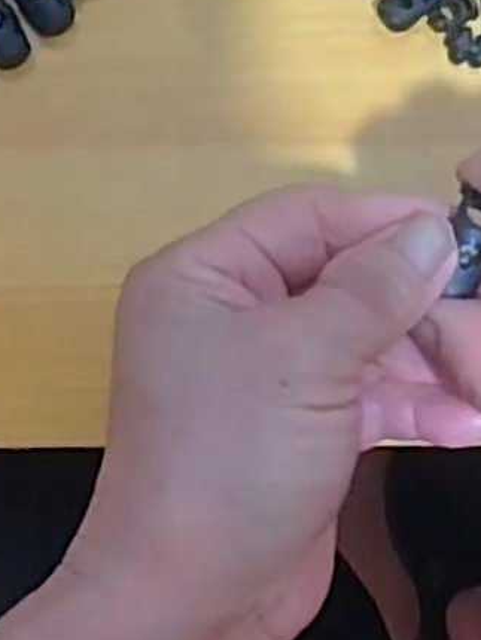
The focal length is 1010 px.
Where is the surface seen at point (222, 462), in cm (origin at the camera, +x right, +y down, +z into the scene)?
(-0.4, 2.7, 19.7)

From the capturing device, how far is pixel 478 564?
68.9cm

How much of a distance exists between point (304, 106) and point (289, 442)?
0.501 ft

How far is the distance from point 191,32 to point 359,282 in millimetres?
143

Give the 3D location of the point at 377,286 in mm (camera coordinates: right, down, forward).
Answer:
(29, -7, 220)

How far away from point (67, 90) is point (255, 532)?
0.18m

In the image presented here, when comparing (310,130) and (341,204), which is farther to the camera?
(310,130)

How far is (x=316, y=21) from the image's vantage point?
326 mm

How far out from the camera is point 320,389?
205 millimetres

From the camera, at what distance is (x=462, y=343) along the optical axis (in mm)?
230

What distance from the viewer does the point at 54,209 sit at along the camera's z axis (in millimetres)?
315

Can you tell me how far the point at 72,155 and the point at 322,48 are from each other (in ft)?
0.29

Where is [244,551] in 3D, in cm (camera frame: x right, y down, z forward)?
(0.1, 4.5, 19.9)

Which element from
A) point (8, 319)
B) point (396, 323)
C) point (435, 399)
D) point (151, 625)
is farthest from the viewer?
point (8, 319)

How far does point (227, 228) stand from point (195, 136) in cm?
9.3

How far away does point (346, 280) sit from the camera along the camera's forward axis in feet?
0.73

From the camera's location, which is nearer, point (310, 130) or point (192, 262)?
point (192, 262)

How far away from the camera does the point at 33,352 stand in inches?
11.97

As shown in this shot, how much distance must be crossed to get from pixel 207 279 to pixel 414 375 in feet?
0.21

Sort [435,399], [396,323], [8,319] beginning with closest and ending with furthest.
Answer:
[396,323] < [435,399] < [8,319]

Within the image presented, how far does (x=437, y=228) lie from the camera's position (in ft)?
0.77

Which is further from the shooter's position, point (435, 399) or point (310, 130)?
point (310, 130)

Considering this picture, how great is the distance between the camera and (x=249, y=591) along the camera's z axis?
202mm
